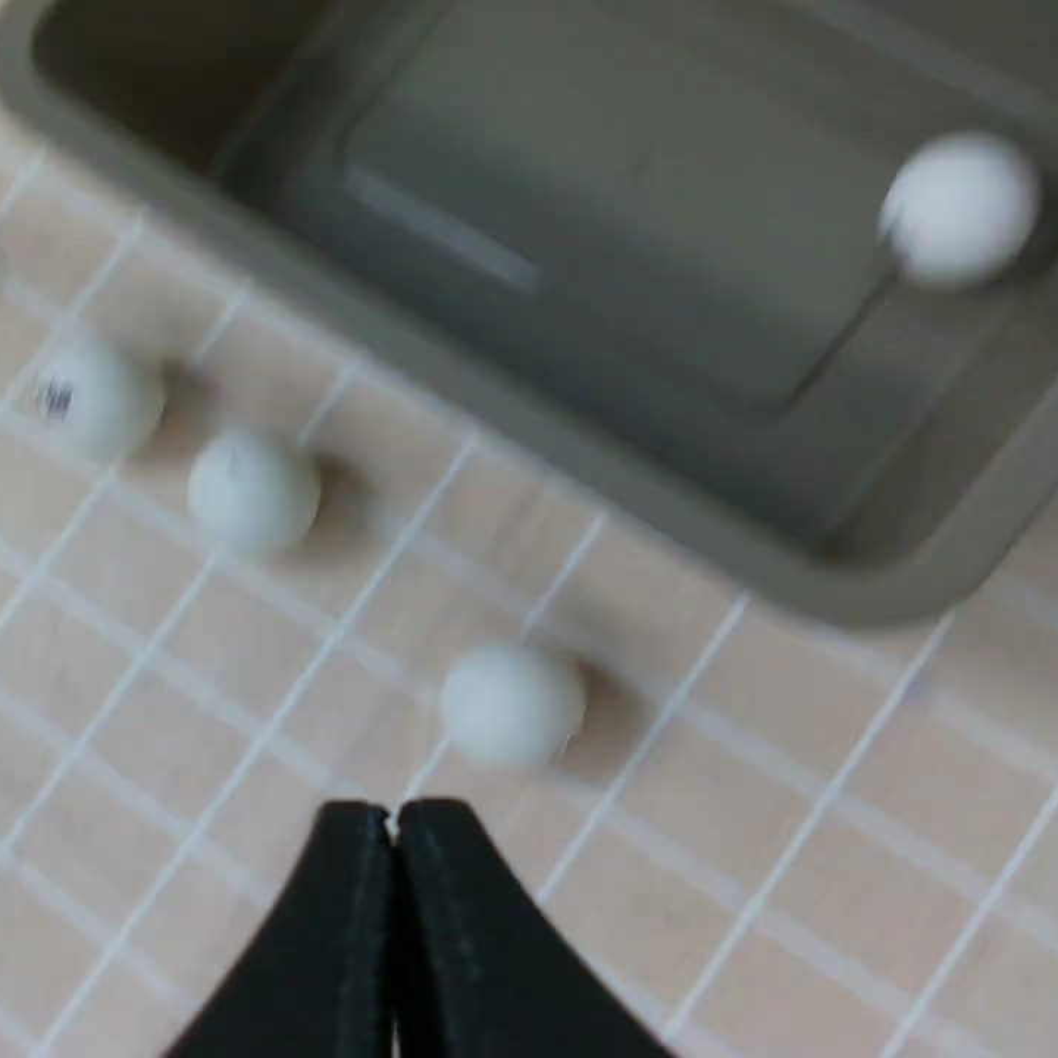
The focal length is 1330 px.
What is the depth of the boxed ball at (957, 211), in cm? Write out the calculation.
Physical size ≈ 4.0 cm
Endpoints: (892, 181), (1026, 244)
Size in pixels = √((1026 - 892)² + (244 - 181)²) = 148 px
Depth = focal length × physical size / size in pixels = 1330 × 4.0 / 148 = 35.9 cm
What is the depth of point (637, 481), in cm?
31.0
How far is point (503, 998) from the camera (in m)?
0.082
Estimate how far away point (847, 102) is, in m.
0.415
